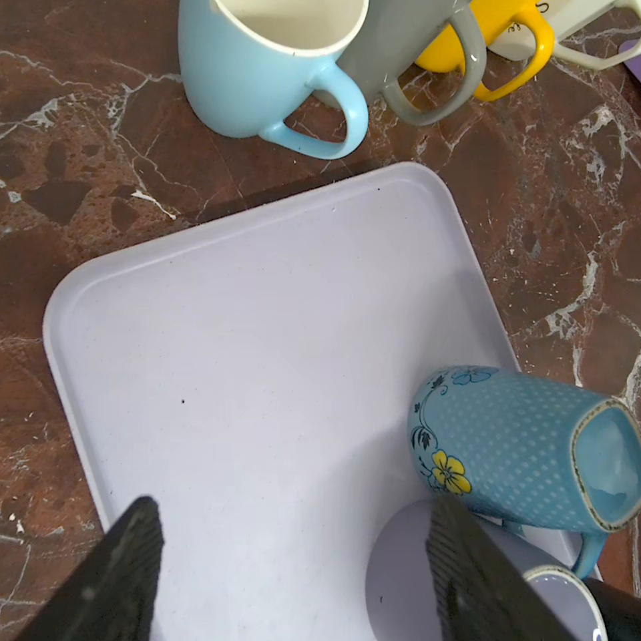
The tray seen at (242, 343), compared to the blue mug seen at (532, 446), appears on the left side in the image.
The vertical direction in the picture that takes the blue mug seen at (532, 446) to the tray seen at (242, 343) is up.
